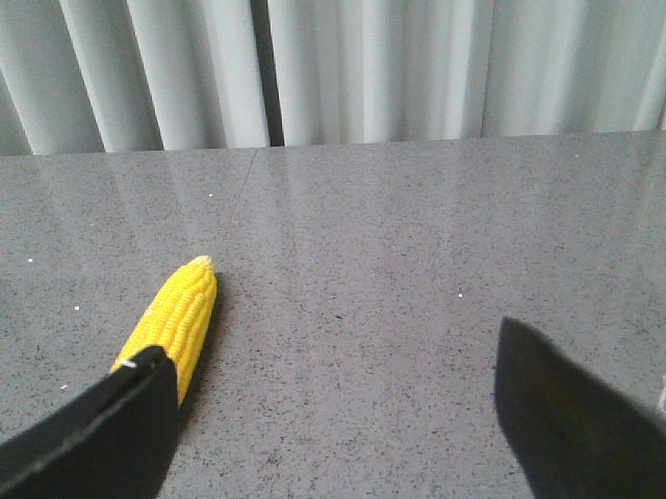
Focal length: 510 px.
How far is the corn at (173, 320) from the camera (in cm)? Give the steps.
Physical size ≈ 4.5 cm
Opposite edges: (148, 309), (204, 334)
Size in pixels = √((204 - 148)² + (334 - 309)²) = 61 px
Distance = focal length × physical size / size in pixels = 510 × 4.5 / 61 = 37.6 cm
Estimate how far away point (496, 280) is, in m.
0.46
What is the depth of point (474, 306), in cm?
43.1
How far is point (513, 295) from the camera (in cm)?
44.0
